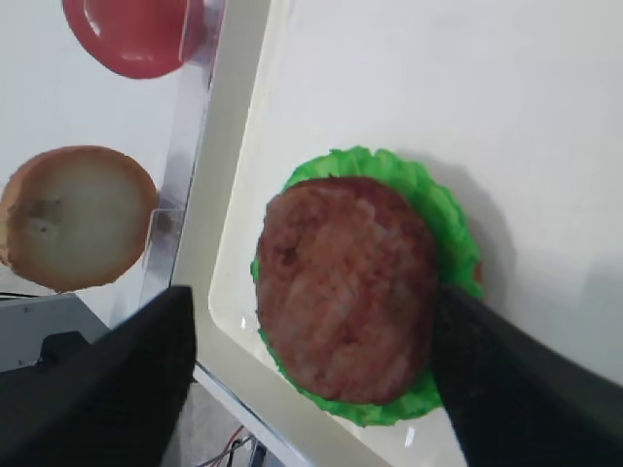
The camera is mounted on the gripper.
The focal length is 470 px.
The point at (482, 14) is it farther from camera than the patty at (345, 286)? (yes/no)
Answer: Yes
